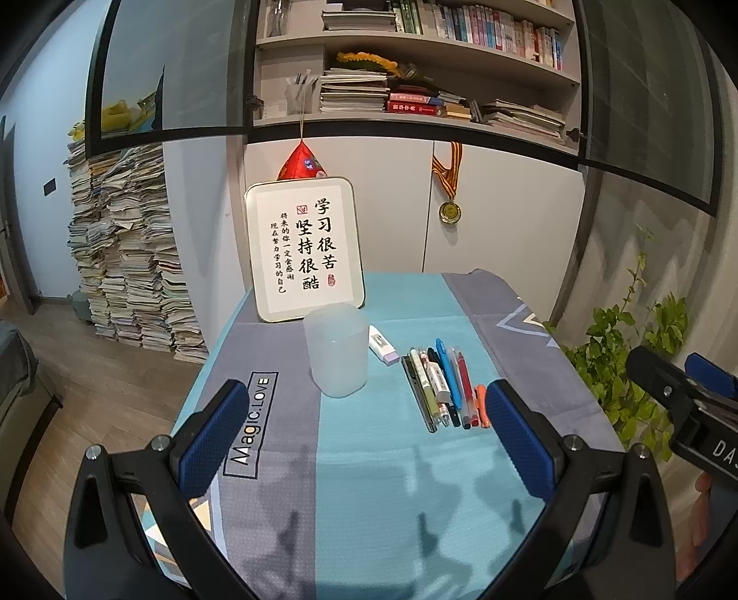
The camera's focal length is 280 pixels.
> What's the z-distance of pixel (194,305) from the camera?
841 millimetres
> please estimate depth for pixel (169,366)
1001 millimetres
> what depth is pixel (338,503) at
219 millimetres
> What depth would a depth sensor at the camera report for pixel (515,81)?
704 millimetres
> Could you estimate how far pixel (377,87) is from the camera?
618 millimetres
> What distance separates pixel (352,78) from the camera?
601 millimetres
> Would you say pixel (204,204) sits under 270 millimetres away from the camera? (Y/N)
N
